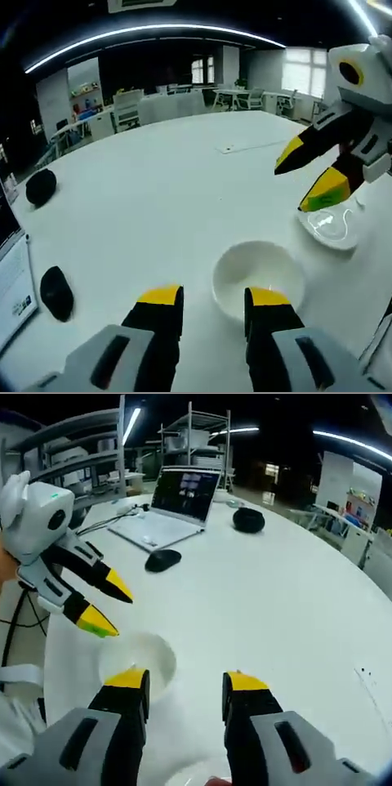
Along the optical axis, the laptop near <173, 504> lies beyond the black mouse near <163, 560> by 0.8 feet.
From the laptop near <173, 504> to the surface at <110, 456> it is 5.4 feet.
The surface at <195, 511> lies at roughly 2.0 feet from the camera.
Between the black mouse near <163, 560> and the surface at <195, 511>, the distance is 1.0 feet.
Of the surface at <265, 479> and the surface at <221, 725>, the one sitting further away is the surface at <265, 479>.
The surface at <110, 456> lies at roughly 4.5 feet from the camera.
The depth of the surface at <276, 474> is 13.4 feet.
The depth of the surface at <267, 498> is 13.8 feet.
